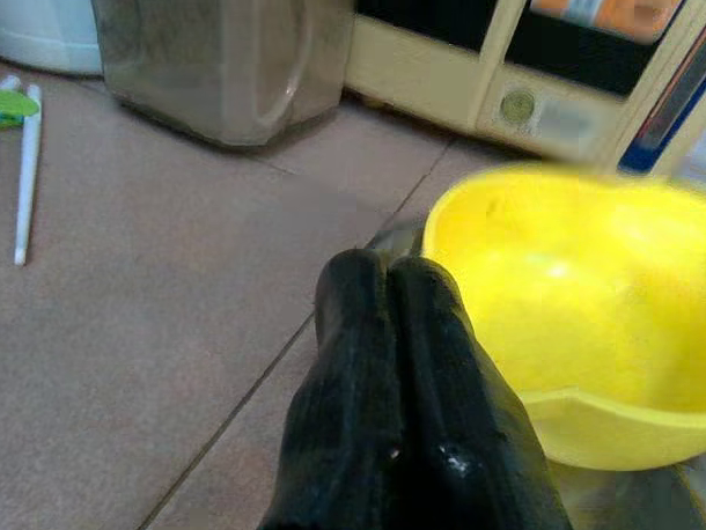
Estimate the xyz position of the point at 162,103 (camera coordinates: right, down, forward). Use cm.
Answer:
(-10.0, -8.4, 24.4)

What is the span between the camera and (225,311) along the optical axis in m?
0.175

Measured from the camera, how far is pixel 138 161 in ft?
0.779

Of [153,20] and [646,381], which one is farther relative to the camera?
[153,20]

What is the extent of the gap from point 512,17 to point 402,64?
67 millimetres

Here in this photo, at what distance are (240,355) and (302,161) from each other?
13.9 cm

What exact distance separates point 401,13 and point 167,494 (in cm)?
26.3

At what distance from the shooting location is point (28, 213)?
0.625ft

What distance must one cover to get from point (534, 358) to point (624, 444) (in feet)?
0.217

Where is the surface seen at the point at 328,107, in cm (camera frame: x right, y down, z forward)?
(-1.6, -9.7, 28.8)

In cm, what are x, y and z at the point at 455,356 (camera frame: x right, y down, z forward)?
(1.4, 1.3, 6.5)

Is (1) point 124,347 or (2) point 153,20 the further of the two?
(2) point 153,20

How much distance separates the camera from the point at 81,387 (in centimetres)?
14.3

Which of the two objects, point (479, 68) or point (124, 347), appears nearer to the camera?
point (124, 347)

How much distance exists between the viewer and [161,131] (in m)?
0.262

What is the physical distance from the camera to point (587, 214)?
19.0cm

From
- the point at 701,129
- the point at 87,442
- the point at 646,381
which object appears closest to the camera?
the point at 87,442

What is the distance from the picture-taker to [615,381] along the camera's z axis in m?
0.180

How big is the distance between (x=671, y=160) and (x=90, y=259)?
0.984 feet

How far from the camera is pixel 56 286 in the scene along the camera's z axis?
0.169 meters

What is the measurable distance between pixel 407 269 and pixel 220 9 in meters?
0.169

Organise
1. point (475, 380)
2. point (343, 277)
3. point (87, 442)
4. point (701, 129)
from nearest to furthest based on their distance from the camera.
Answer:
point (475, 380) < point (343, 277) < point (87, 442) < point (701, 129)

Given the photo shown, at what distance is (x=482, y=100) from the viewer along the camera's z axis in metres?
0.276
